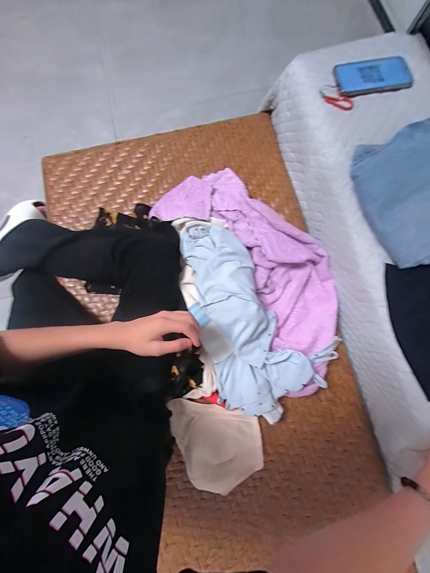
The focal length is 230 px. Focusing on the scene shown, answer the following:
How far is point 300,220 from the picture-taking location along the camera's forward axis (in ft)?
2.072

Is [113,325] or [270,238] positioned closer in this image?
[113,325]

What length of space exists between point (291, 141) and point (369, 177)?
26.8 cm

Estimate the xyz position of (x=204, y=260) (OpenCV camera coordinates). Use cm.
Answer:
(-2.4, -6.2, 54.1)

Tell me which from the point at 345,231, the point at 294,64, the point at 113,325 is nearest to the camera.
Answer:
the point at 113,325

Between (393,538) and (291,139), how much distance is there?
75.1 cm

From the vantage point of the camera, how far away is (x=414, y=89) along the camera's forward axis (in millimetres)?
512

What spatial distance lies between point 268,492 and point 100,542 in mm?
469

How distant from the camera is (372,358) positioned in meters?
0.477

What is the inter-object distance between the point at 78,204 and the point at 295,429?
80.8cm

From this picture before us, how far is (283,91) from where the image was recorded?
58.8cm

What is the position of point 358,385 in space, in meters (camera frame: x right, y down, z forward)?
(0.344, 0.236, 0.545)

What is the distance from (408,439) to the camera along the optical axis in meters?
0.421

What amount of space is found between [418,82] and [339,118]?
0.690 ft

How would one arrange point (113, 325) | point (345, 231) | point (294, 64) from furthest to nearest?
point (294, 64) → point (345, 231) → point (113, 325)

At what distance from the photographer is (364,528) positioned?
271 mm

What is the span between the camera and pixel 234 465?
0.499 metres

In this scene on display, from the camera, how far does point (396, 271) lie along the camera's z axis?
0.415 m

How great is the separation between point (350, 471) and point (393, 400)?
209 millimetres

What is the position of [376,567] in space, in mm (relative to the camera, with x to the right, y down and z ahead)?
(174, 302, 245)

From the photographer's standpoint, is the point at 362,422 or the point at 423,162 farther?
the point at 362,422

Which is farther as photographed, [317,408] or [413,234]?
[317,408]

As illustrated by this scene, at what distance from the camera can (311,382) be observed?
0.498 m
